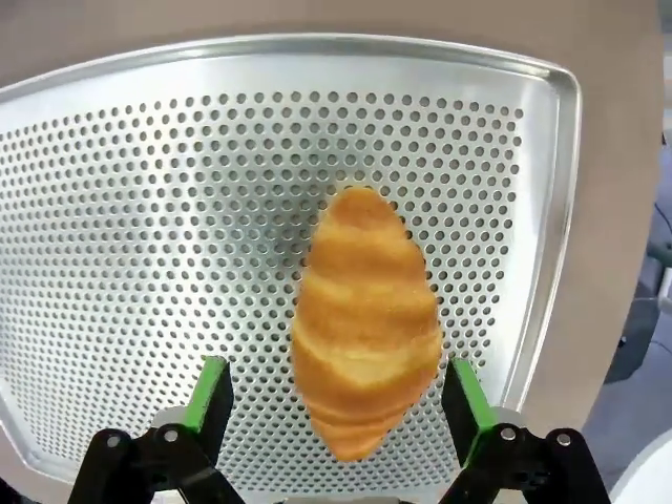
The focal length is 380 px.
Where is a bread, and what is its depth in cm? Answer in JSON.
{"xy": [364, 330], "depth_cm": 14.4}
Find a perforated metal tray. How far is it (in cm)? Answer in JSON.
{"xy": [171, 173], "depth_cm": 16.4}
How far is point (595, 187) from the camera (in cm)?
17.4
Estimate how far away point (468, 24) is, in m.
0.147
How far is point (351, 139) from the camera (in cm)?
16.3
